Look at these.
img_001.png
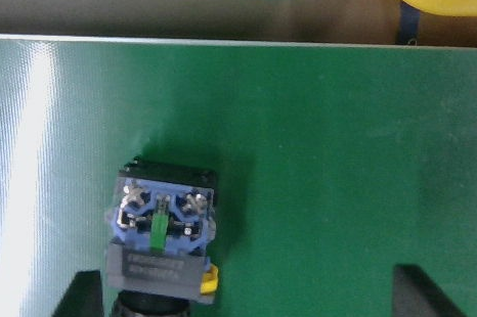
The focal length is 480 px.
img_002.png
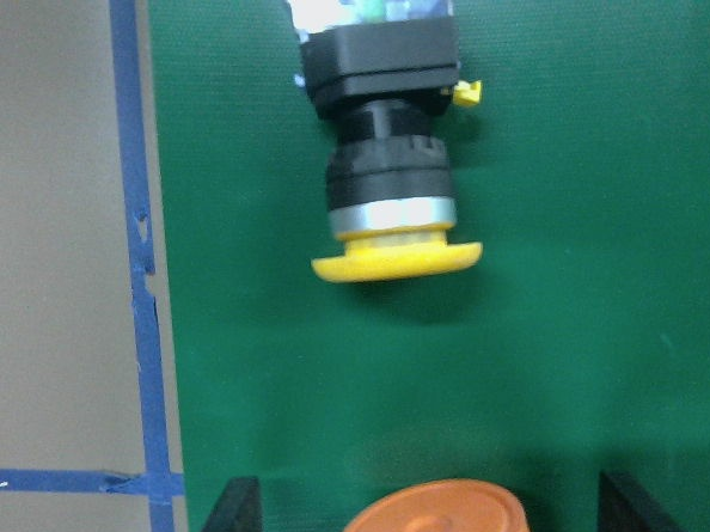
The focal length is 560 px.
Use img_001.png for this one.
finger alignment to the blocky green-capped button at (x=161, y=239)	left by 0.027 metres, then up by 0.015 metres
